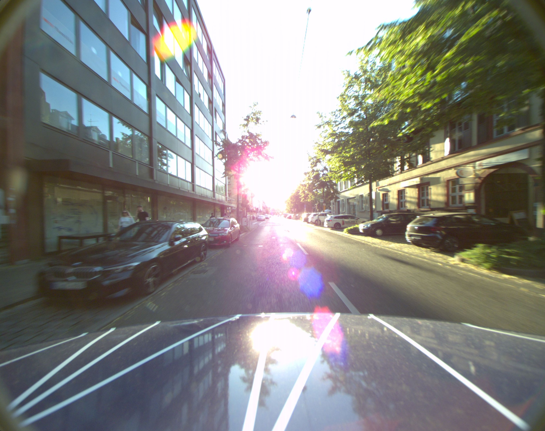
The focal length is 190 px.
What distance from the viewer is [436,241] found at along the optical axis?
705 cm

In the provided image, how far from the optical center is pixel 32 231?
5964 mm

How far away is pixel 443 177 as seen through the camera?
13.9 m

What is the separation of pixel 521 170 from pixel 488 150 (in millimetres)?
2084

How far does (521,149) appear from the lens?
9.40 meters

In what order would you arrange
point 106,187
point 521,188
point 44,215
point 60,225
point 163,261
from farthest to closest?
point 521,188, point 106,187, point 60,225, point 44,215, point 163,261

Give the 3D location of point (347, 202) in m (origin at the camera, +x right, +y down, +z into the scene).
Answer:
(12.65, -2.60, 32.84)

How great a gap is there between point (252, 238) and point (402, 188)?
590 inches

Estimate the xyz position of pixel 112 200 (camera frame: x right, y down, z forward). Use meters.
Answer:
(-7.49, -0.78, 8.90)

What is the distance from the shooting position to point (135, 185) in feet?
28.2

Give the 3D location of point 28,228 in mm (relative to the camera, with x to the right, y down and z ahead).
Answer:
(-7526, 332, 5879)

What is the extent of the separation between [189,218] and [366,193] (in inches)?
868

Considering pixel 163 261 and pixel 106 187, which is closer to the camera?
pixel 163 261

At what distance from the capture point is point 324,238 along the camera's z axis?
1302 cm

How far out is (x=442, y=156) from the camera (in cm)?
1392

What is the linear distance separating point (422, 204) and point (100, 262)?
2042 cm

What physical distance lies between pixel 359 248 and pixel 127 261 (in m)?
8.95

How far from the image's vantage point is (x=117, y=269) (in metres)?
3.41

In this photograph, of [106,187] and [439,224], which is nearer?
[439,224]

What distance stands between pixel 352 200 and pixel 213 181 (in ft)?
70.1

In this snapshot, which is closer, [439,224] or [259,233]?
[439,224]

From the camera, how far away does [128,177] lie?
978cm

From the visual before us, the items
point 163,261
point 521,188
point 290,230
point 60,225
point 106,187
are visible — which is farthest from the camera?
point 290,230
